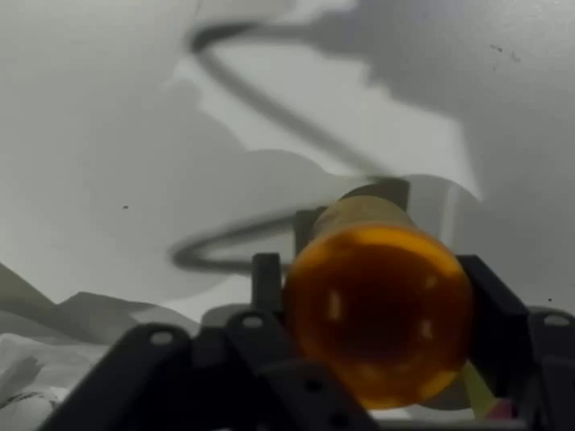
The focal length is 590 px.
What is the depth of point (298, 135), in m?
0.212
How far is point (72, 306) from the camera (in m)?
0.246
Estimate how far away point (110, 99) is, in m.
0.212
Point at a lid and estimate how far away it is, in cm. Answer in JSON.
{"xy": [378, 319], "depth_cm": 15.0}
